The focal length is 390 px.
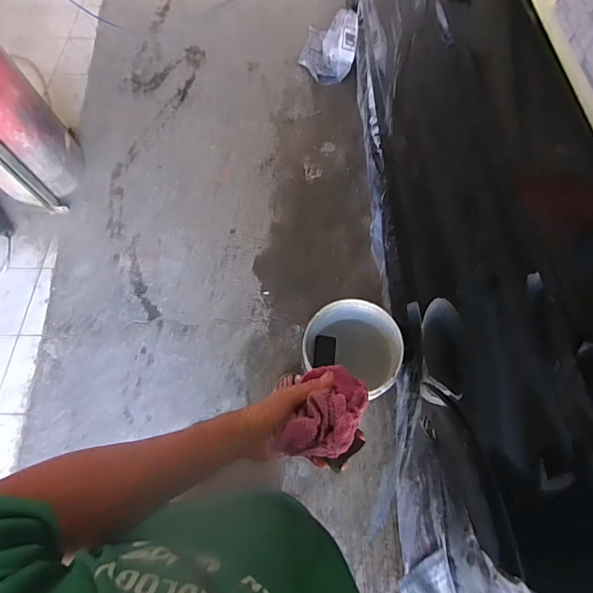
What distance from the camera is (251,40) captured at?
7.903 feet

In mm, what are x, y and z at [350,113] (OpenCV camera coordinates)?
(301, -995, 2122)

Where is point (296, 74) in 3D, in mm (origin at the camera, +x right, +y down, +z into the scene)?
(12, -1260, 2242)

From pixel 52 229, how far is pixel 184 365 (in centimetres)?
101.5

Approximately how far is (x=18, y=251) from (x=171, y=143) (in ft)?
2.868

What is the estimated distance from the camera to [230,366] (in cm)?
155.4

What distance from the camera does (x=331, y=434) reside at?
44.0cm

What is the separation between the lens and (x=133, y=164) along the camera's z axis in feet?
6.771

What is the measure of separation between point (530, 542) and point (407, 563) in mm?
557

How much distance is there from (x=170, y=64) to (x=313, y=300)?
178.0cm

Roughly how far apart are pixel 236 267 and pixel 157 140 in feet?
2.968

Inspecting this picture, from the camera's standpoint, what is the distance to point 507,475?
0.531 meters

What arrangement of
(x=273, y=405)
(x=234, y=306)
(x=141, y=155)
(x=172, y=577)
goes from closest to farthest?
(x=172, y=577)
(x=273, y=405)
(x=234, y=306)
(x=141, y=155)

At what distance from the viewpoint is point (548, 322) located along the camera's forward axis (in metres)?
0.463

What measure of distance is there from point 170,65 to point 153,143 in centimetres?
62.3

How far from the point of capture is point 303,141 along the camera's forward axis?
2060mm

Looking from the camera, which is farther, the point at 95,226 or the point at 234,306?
the point at 95,226

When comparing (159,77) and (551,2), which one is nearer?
(551,2)

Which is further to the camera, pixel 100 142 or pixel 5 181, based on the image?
pixel 100 142

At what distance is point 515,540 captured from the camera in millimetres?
496

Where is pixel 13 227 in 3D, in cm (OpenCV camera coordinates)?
(-133.6, -32.8, 198.0)

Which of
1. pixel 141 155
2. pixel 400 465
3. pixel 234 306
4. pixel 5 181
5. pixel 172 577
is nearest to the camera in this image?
pixel 172 577

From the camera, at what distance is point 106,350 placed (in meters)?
1.635
